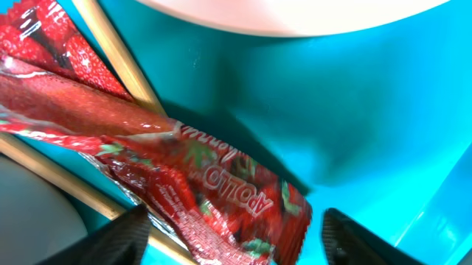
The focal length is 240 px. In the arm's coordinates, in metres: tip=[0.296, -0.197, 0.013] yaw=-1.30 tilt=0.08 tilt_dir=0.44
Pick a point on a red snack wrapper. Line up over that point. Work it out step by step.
Red snack wrapper: pixel (237, 213)
Going straight down, the gripper lands at: (234, 217)
Gap right in the image ≈ 0.001 m
Gap up in the image ≈ 0.008 m
Image right, in the arm's axes = (cos(yaw), sin(yaw)) = (cos(-1.30), sin(-1.30)) = (0.267, -0.964)
Image up, in the arm's axes = (-sin(yaw), cos(yaw)) = (0.964, 0.267)
Move = gap right × image right + gap up × image up = 0.001 × (0.267, -0.964) + 0.008 × (0.964, 0.267) = (0.008, 0.001) m
Goal = tip + move = (0.296, -0.197) + (0.008, 0.001) = (0.304, -0.196) m
Distance to move = √(0.008² + 0.001²) = 0.008 m
Lined up before moving (within 0.02 m)? 0.008 < 0.02, so yes
